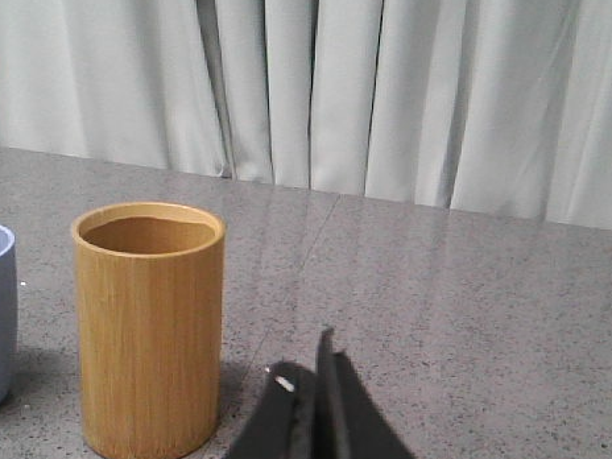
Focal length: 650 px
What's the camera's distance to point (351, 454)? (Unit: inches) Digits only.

3.2

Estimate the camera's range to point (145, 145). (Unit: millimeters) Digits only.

872

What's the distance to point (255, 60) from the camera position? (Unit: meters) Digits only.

0.794

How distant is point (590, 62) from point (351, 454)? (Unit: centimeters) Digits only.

75.6

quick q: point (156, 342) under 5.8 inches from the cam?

no

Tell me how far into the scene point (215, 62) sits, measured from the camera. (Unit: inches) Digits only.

31.6

